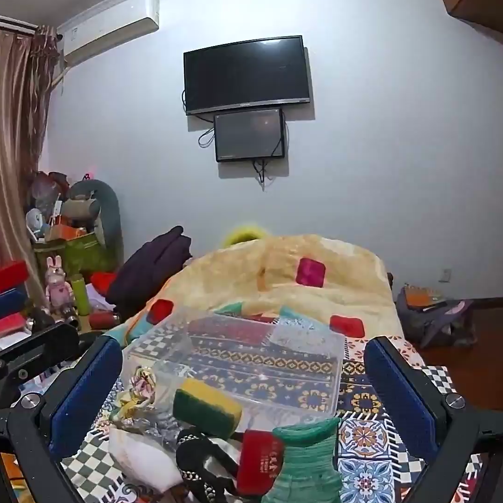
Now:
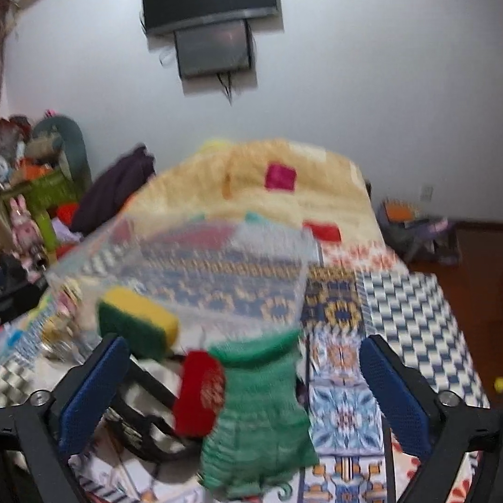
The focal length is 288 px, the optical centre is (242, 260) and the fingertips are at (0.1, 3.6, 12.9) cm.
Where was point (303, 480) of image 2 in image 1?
out of view
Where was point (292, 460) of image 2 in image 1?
out of view
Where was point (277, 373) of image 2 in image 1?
[321, 448]
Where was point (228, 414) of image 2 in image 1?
[284, 477]
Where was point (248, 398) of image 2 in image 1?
[300, 466]
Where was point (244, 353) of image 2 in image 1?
[299, 435]
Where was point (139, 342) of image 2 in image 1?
[212, 425]
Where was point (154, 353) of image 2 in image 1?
[221, 433]
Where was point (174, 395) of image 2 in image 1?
[237, 464]
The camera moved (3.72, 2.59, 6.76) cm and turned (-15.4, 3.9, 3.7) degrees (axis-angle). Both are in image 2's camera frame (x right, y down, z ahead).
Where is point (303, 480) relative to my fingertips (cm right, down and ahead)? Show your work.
In image 1: out of view, so can't triangulate
Depth by eye ≈ 15.4 cm
Right of the camera ≈ 4.3 cm
Down from the camera ≈ 15.3 cm
Offset = (right, down, depth) - fingertips = (4.3, 15.3, 15.4) - (0.1, 3.6, 12.9) = (4.2, 11.7, 2.5) cm
Is that point where the fingertips would close? no
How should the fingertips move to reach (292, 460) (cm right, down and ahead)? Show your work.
In image 1: out of view, so can't triangulate
Depth by eye ≈ 15.3 cm
Right of the camera ≈ 3.3 cm
Down from the camera ≈ 13.1 cm
Offset = (right, down, depth) - fingertips = (3.3, 13.1, 15.3) - (0.1, 3.6, 12.9) = (3.2, 9.5, 2.4) cm
Is that point where the fingertips would close? no
